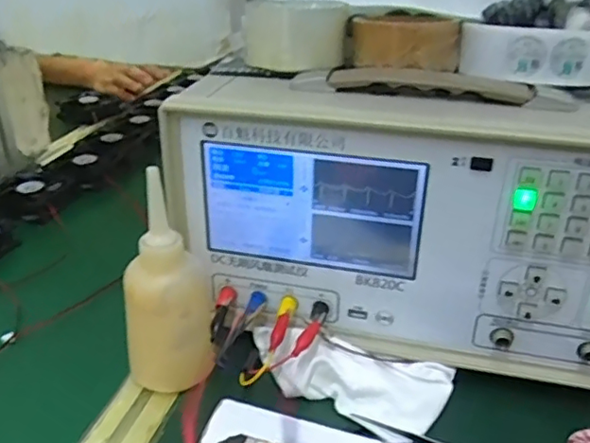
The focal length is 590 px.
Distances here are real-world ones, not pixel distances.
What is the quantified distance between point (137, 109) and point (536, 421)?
2.450ft

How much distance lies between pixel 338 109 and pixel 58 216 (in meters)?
0.394

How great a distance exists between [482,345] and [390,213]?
0.408 ft

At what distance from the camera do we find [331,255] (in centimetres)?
43.3

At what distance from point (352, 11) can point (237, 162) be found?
0.168m

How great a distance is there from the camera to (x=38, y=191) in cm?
68.0

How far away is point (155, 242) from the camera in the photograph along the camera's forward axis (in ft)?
1.321

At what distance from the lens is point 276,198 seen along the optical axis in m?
0.424

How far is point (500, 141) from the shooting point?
357mm

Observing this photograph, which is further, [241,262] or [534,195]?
[241,262]

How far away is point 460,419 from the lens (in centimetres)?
44.6

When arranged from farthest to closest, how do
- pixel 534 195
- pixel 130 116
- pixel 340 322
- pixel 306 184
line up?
pixel 130 116 → pixel 340 322 → pixel 306 184 → pixel 534 195

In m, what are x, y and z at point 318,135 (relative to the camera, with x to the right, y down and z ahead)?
(0.015, -0.057, 0.391)

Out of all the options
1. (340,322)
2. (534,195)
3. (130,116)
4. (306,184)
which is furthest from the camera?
(130,116)

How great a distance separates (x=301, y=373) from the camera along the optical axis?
0.428 metres

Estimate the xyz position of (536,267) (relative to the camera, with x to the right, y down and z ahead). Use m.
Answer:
(0.161, 0.031, 0.394)

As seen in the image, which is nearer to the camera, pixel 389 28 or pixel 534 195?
pixel 534 195

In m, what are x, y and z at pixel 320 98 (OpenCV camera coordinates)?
(0.018, -0.086, 0.416)

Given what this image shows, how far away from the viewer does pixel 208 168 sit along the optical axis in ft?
1.394

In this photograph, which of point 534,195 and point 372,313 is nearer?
point 534,195

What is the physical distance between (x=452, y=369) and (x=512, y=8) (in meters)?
0.269

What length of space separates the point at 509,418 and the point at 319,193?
21.8 cm

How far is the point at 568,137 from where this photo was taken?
34.5cm
